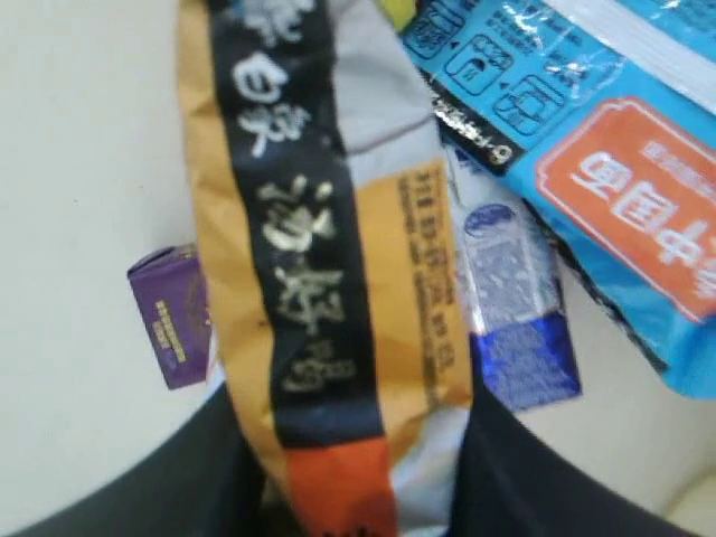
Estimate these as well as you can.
### Give me the depth of the point at (257, 82). (Unit: centimeters)
6.5 cm

### Give me the depth of the point at (368, 283). (Unit: centimeters)
7.0 cm

### Give me the depth of the point at (679, 500). (Unit: centimeters)
25.9 cm

### Give me the depth of the point at (274, 442). (Unit: centimeters)
7.5 cm

